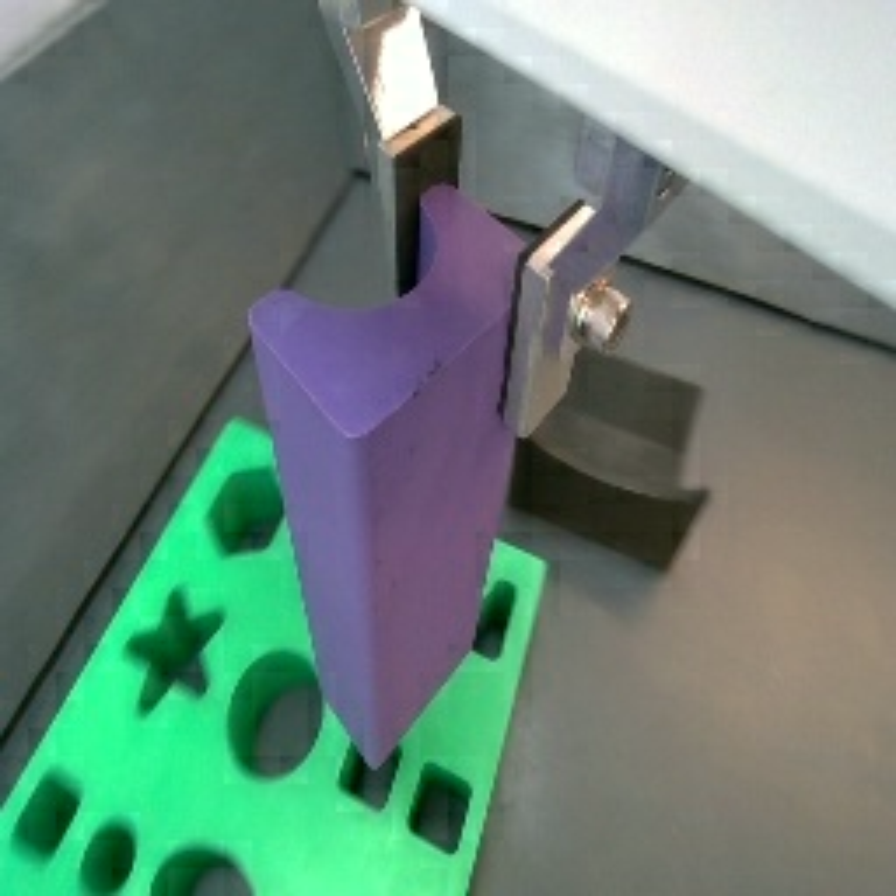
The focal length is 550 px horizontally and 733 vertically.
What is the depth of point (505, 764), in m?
0.33
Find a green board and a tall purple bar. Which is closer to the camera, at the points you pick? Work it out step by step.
Green board: pixel (155, 771), depth ≈ 28.5 cm
Tall purple bar: pixel (393, 442), depth ≈ 12.5 cm
Compare the depths: 12.5 < 28.5
Answer: tall purple bar
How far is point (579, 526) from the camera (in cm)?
39.1
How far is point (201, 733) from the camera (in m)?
0.29
